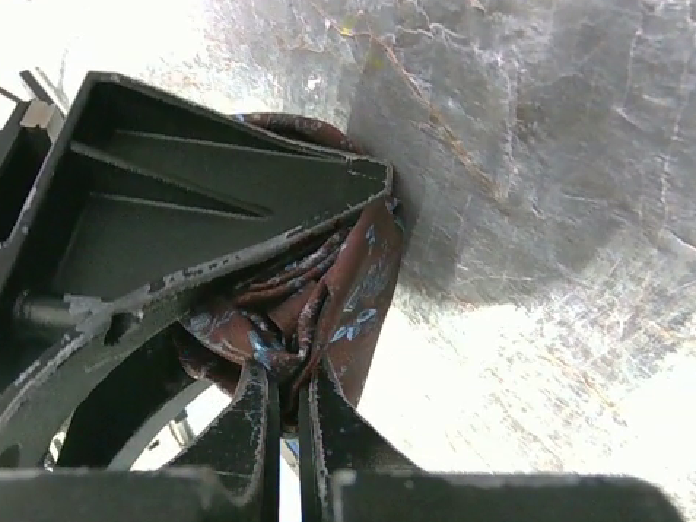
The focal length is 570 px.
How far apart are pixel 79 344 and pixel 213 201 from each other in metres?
0.05

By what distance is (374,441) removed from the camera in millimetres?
88

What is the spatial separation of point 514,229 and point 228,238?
6.6 centimetres

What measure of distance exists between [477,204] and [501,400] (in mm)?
65

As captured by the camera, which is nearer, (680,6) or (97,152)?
(680,6)

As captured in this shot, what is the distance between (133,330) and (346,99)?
0.09m

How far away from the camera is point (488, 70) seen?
118mm

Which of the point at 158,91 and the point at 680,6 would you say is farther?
the point at 158,91

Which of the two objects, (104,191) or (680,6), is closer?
(680,6)

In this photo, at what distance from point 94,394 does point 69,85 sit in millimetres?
365

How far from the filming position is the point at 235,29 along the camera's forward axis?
19.0 centimetres

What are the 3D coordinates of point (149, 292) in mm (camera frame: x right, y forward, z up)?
(-42, 119, -7)

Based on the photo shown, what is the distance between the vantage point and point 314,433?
9.1 centimetres

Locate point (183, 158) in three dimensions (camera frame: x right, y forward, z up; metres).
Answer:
(-0.042, 0.144, 0.026)

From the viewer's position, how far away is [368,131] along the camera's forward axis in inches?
6.28

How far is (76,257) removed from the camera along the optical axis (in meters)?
0.13

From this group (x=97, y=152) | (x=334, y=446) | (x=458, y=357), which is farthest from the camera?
(x=458, y=357)

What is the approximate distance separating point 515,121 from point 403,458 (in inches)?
2.88

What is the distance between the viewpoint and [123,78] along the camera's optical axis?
13.8 centimetres

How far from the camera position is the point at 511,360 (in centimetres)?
15.8

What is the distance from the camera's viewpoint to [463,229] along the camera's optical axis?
14.8 centimetres

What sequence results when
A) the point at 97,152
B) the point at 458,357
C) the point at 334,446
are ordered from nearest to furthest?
the point at 334,446
the point at 97,152
the point at 458,357

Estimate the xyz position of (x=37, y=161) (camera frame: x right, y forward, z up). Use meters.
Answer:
(-0.080, 0.142, 0.026)
